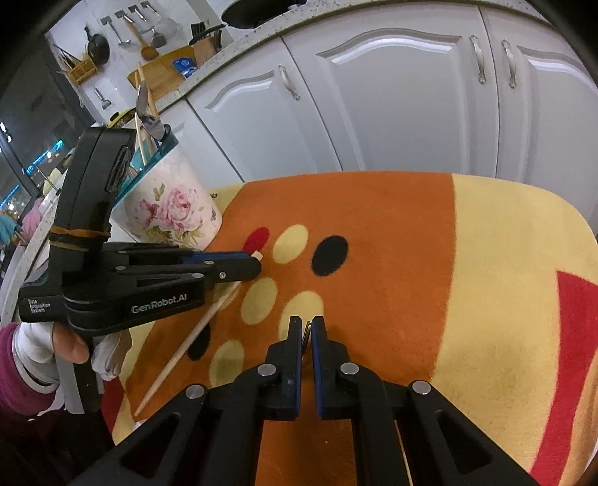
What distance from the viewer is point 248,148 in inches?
28.47

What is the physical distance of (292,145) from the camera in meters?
0.64

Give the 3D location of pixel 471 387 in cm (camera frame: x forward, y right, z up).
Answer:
(8.0, 8.6, -6.1)

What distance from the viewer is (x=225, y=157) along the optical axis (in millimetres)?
807

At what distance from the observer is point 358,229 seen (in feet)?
0.57

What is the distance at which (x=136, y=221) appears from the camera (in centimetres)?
18.6

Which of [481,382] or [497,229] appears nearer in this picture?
[481,382]

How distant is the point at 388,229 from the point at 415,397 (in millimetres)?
125

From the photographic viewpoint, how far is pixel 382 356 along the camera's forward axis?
11.2 cm

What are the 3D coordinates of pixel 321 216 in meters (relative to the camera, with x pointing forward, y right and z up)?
(0.200, 0.019, 0.044)

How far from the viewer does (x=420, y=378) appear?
0.10 meters

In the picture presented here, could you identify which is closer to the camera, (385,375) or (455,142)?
(385,375)

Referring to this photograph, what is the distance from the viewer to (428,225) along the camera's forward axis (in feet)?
0.48

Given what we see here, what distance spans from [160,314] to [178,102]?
33.09 inches

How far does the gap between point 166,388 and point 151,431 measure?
14.6 centimetres

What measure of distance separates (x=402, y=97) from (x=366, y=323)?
0.50m

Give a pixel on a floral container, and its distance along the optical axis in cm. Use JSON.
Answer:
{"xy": [175, 212], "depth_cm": 20.6}
